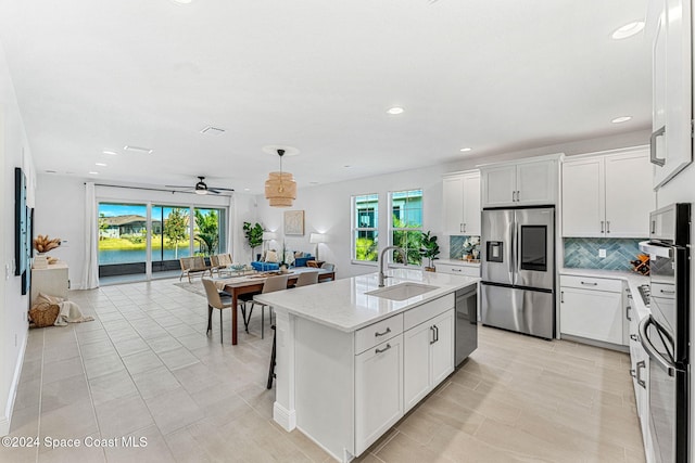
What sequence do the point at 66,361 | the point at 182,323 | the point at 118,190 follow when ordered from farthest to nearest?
the point at 118,190 > the point at 182,323 > the point at 66,361

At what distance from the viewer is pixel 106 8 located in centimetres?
165

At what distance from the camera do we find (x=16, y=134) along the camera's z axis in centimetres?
284

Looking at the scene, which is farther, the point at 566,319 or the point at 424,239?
the point at 424,239

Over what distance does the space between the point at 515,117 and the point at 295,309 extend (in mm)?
2969

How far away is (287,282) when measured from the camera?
4398 millimetres

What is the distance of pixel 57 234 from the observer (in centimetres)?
705

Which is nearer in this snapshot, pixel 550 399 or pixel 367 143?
pixel 550 399

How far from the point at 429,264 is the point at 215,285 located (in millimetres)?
3593

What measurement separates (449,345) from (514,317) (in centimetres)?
181

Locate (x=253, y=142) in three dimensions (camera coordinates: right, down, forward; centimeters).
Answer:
(-125, -119, 416)

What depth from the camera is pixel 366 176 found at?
682 cm

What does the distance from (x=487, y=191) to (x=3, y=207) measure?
16.2 ft

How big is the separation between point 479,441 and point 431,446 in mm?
335

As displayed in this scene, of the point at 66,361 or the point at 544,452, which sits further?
the point at 66,361

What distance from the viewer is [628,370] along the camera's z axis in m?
3.10

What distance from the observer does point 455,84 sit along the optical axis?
8.29ft

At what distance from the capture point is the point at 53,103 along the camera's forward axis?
9.55ft

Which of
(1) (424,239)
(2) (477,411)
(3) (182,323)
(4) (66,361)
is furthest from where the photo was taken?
(1) (424,239)

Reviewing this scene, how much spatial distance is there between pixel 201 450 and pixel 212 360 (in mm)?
1428

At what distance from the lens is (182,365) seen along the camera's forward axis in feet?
10.5

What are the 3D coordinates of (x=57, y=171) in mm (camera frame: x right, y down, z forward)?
(-5985, -1230, 6434)

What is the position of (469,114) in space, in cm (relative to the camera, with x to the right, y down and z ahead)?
(125, -120, 318)
